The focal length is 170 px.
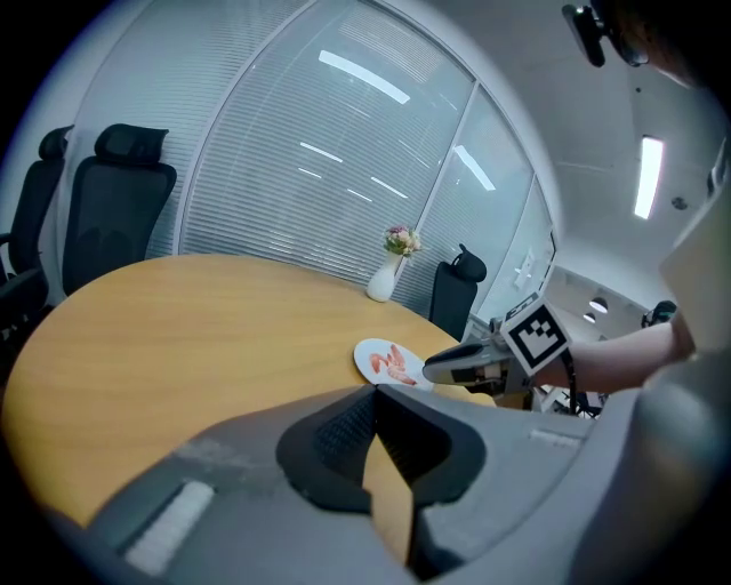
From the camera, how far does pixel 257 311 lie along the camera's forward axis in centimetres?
29.0

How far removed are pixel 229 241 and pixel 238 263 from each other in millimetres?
236

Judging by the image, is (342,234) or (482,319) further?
(482,319)

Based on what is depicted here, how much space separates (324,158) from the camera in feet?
1.922

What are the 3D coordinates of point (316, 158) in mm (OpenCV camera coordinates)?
(-204, -554, 575)

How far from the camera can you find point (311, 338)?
0.287 metres

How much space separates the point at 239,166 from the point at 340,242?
53.2 centimetres

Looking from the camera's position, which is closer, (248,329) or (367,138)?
(248,329)

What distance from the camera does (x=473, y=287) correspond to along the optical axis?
1.029m

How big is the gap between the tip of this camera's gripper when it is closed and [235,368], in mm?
176

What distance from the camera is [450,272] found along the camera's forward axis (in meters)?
0.873

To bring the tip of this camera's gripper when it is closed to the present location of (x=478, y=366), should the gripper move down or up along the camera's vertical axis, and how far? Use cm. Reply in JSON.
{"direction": "down", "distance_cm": 3.5}

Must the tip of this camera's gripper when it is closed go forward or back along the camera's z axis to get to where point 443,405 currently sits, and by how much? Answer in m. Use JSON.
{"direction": "back", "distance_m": 0.039}

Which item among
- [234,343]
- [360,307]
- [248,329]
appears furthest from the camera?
[360,307]

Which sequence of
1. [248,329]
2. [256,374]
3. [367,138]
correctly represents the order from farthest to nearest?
1. [367,138]
2. [248,329]
3. [256,374]

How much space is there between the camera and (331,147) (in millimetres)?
576

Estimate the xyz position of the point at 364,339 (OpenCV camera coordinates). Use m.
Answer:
(-0.005, 0.095, 0.357)

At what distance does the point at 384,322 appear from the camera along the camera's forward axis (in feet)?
1.602

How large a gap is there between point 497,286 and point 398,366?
1.614m

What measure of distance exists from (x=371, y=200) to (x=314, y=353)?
0.714m

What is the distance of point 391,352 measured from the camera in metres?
0.330

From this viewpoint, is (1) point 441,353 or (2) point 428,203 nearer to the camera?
(1) point 441,353

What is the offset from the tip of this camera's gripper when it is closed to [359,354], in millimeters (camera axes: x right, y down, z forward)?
(-22, 48, 174)

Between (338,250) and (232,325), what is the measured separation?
0.602 metres

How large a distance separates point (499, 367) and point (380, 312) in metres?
0.406

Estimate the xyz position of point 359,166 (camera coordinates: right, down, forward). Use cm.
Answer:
(-3.6, -55.9, 64.5)

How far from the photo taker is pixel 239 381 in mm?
154
